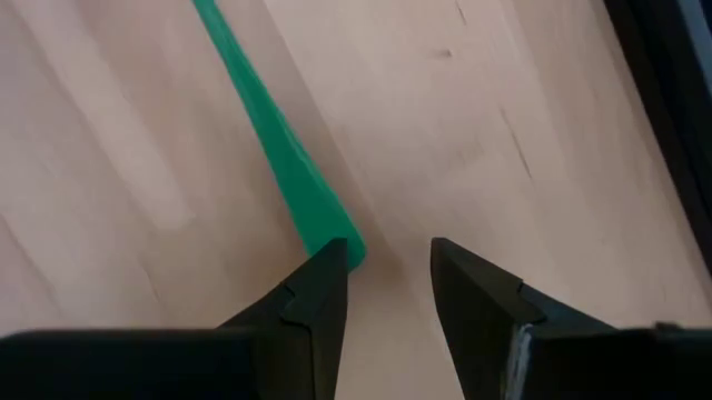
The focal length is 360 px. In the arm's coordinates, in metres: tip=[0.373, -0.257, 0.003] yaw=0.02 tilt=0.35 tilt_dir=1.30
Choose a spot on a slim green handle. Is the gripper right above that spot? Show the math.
Slim green handle: at (323, 221)
Spot straight below the gripper: (385, 255)
Gap right in the image: about -0.020 m
Gap up in the image: about 0.011 m
Image right, in the arm's axes = (cos(yaw), sin(yaw)) = (cos(0.02), sin(0.02)) = (1.000, 0.020)
Image up, in the arm's axes = (-sin(yaw), cos(yaw)) = (-0.020, 1.000)
Move = gap right * image right + gap up * image up = -0.020 * (1.000, 0.020) + 0.011 * (-0.020, 1.000) = (-0.020, 0.011) m
New position = tip + move = (0.373, -0.257) + (-0.020, 0.011) = (0.353, -0.246) m
Distance to move = sqrt((-0.020)^2 + 0.011^2) = 0.023 m
Lined up (within 0.02 m)? 0.023 >= 0.02, so no
